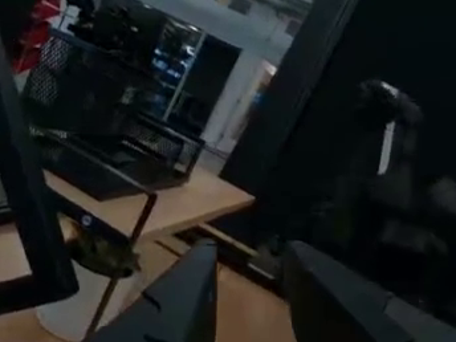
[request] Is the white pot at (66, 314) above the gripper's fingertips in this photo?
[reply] no
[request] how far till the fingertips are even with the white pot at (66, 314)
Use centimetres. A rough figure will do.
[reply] 23 cm
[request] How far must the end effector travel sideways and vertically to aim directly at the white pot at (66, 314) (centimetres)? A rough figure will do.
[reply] left 14 cm; down 19 cm
